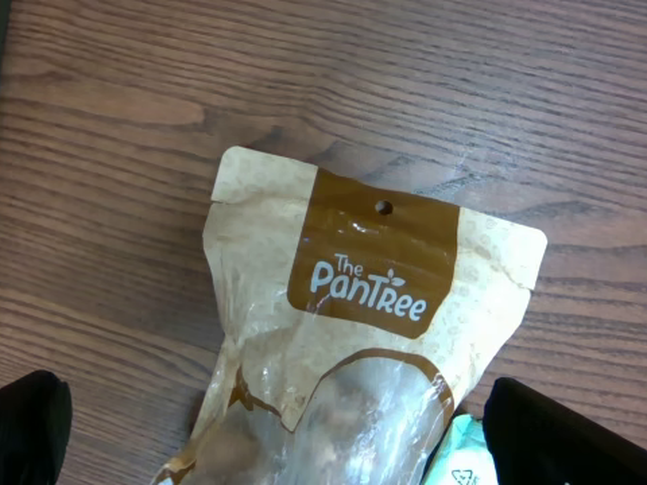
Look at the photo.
**Are the gripper fingertips closer than 40 millimetres to the brown PanTree pouch? Answer yes or no.**
no

